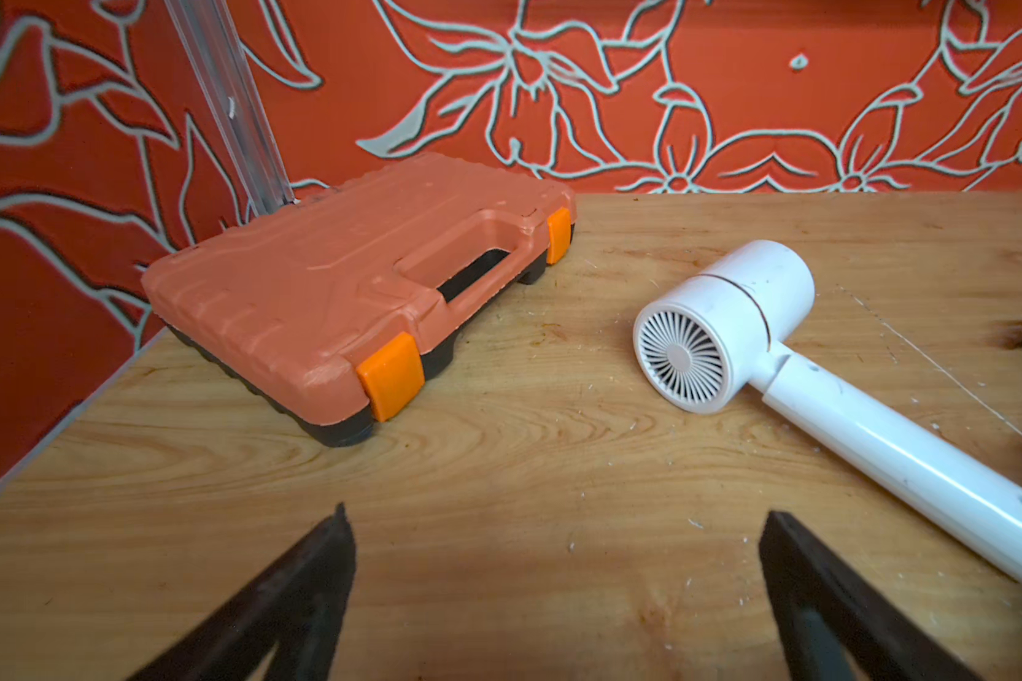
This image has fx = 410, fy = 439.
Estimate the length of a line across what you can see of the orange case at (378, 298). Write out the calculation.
Actual size ≈ 25.7 cm
Edges: (223, 366), (575, 213)
Size in the image = √((575 − 223)² + (366 − 213)²) = 384 px
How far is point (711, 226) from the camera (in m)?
0.43
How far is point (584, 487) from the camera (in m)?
0.21
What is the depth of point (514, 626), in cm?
16.5
